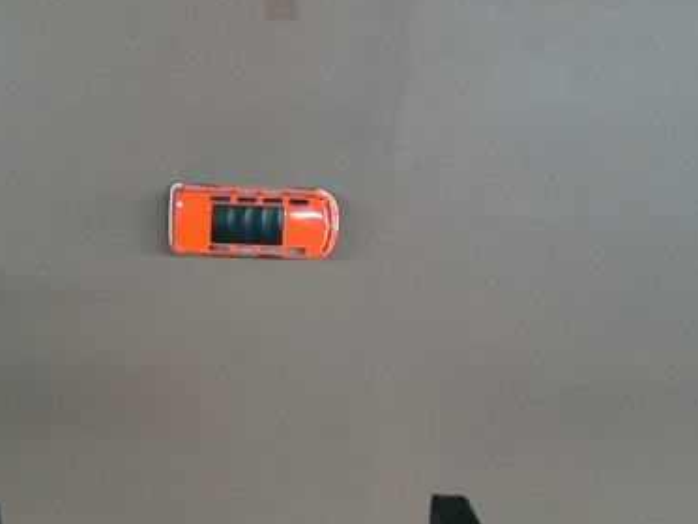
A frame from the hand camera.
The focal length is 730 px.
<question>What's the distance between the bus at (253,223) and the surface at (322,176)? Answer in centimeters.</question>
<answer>About 8.1 cm, straight-line.</answer>
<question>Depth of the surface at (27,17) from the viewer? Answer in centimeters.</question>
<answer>Maybe 50.6 cm.</answer>
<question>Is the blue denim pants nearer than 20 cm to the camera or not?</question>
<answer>I can't find the blue denim pants in this picture.</answer>
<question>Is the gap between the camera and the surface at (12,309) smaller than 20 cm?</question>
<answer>No</answer>
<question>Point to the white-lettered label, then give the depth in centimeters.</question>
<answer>I can't spot any white-lettered label.</answer>
